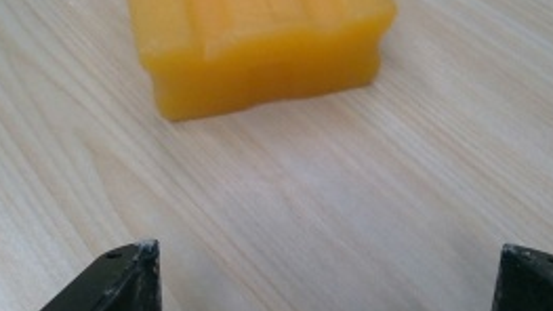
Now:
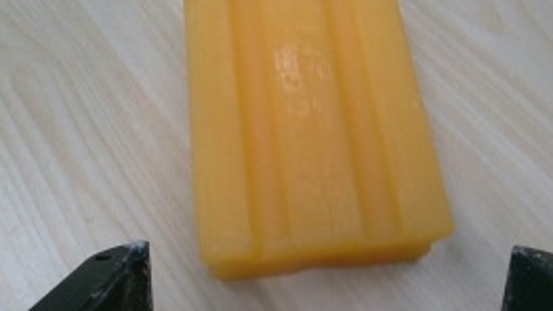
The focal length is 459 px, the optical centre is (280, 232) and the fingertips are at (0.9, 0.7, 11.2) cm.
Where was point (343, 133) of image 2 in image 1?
out of view
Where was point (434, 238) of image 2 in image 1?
[378, 27]
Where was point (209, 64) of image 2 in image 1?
out of view
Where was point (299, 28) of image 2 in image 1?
out of view
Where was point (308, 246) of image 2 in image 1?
[251, 37]
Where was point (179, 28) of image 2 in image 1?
out of view
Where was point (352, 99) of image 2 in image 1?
out of view
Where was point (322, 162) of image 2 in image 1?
out of view
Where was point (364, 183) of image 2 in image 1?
out of view
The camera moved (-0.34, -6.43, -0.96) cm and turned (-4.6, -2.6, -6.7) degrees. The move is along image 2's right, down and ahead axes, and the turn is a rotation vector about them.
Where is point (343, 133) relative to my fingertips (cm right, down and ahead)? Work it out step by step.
In image 1: out of view, so can't triangulate
Depth by eye ≈ 13.3 cm
Right of the camera = (x - centre x) * depth / focal length = (343 - 280) * 13.3 / 459 = 1.8 cm
Down from the camera = (y - centre y) * depth / focal length = (133 - 232) * 13.3 / 459 = -2.9 cm
Offset = (right, down, depth) - fingertips = (1.8, -2.9, 13.3) - (0.9, 0.7, 11.2) = (0.9, -3.6, 2.1) cm
Would the fingertips close on that exact spot? no
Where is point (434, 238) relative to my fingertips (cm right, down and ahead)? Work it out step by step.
In image 1: (378, 27)
Lens distortion: small
Corrected for the turn = (378, 27) rotated by (4.6, 2.6, 6.7) degrees = (431, -7)
Parallax in y = -7 - 238 = -245 px
Pixels from centre = -7 - 232 = -239 px
Depth = (focal length * move down - pixels from centre * move ahead) / parallax = (459 * (-6.43) - (-239) * (-0.96)) / (-245) = (-2951.37 - 229.44) / (-245) = -3180.81 / (-245) = 13.0 cm
Right of the camera = (x - centre x) * depth / focal length = (434 - 280) * 13.0 / 459 = 4.4 cm
Down from the camera = (y - centre y) * depth / focal length = (238 - 232) * 13.0 / 459 = 0.2 cm
Offset = (right, down, depth) - fingertips = (4.4, 0.2, 13.0) - (0.9, 0.7, 11.2) = (3.5, -0.5, 1.8) cm
Would the fingertips close on that exact spot? no
